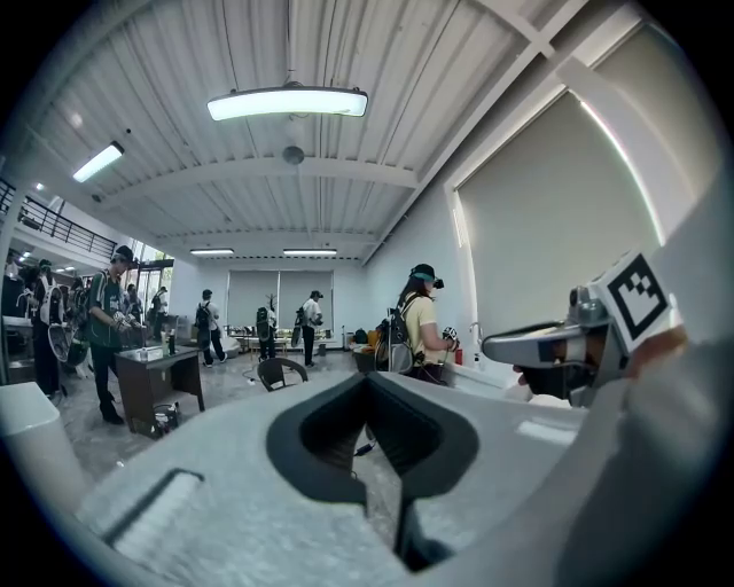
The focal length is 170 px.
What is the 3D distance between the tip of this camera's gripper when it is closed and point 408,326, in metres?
0.964

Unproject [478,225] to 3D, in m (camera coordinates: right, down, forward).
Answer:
(1.127, -0.634, 1.509)

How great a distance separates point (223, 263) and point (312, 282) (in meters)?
2.684

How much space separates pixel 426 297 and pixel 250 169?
2220 millimetres

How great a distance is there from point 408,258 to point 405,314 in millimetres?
1841

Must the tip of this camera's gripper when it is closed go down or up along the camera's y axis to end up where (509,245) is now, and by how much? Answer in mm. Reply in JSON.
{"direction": "up", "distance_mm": 407}

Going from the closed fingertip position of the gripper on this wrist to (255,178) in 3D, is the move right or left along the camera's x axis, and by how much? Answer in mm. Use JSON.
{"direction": "left", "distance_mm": 1491}

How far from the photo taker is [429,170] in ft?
5.550

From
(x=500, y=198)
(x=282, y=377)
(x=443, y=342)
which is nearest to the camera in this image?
(x=443, y=342)

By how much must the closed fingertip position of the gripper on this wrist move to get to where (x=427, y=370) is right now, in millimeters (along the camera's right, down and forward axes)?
(349, 442, 828)

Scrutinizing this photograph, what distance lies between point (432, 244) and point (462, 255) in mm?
520

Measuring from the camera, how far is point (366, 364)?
2012mm

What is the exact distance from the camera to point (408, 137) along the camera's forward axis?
143.8cm

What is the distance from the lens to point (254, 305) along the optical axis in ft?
13.985

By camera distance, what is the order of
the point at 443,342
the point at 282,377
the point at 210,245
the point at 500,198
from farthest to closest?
the point at 210,245, the point at 282,377, the point at 500,198, the point at 443,342

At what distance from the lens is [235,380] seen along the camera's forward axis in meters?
2.286

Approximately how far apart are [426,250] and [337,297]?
121.23 inches

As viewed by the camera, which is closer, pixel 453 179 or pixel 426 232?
pixel 453 179

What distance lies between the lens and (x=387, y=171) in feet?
6.065

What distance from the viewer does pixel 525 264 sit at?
1051mm

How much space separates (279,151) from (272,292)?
370.8cm

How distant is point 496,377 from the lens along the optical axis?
69.9cm

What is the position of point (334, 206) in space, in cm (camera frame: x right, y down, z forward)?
(-54.9, -135.4, 269.6)

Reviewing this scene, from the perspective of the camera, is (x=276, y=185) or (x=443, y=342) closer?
(x=443, y=342)

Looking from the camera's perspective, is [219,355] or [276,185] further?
[219,355]

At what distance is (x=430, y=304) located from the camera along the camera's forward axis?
1.036m

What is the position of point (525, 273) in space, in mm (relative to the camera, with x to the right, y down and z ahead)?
(1225, -112, 1053)
